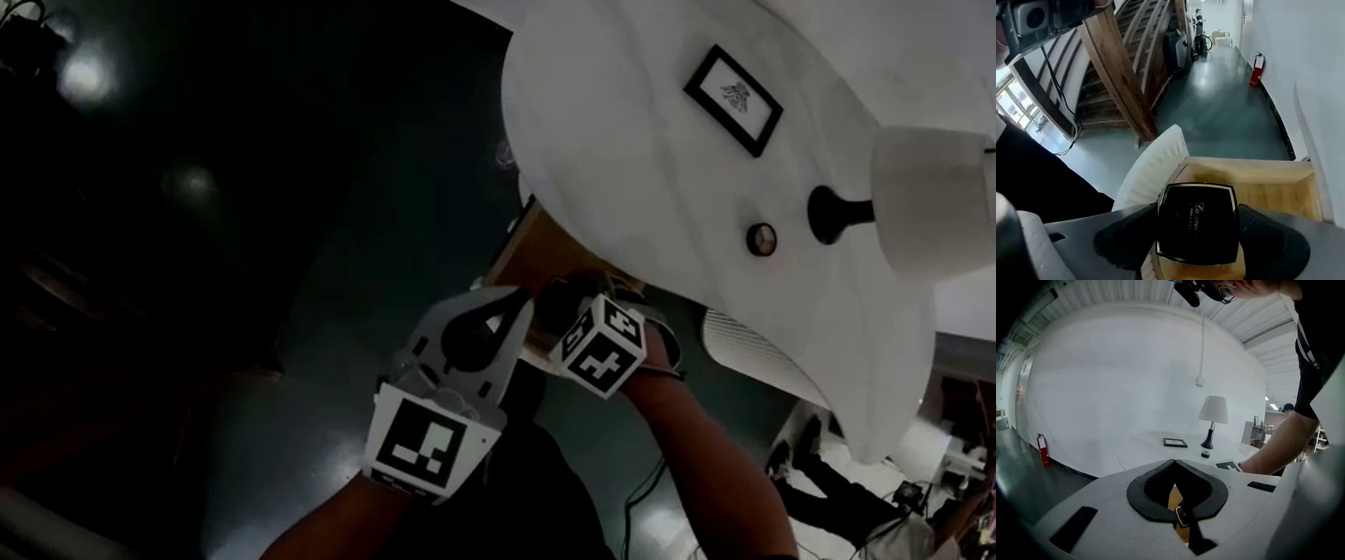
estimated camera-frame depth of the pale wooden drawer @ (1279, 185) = 0.18 meters.
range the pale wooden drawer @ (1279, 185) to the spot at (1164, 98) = 1.55 meters.
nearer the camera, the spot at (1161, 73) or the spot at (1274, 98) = The spot at (1274, 98).
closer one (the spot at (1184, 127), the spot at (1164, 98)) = The spot at (1184, 127).
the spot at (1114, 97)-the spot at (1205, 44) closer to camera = The spot at (1114, 97).
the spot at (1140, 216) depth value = 0.08 meters.
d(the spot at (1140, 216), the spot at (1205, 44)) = 3.82 meters.
